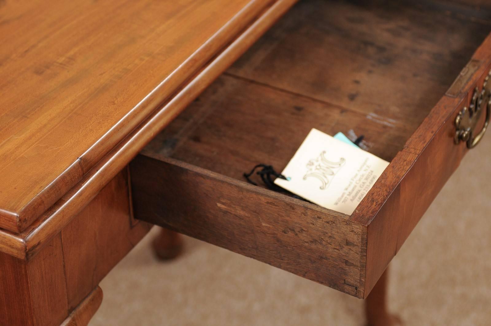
- Does pixel (367, 63) or the black string cord sit farther from the camera?
(a) pixel (367, 63)
(b) the black string cord
- a
- What is the depth value of the business card?
(a) 79.7 centimetres
(b) 172.7 centimetres
- a
- How far would I have to move to get from the black string cord at (269, 179) to the business card at (331, 173) in a straight line?
(a) 21.8 centimetres
(b) 2.4 centimetres
(c) 10.4 centimetres
(d) 4.9 centimetres
- d
- Say whether pixel (480, 245) is located less than 60 centimetres from the camera that shot this.
(a) Yes
(b) No
- b
- What is the distance between the camera and pixel (88, 232)?
(a) 73.5 centimetres
(b) 34.5 centimetres
- a
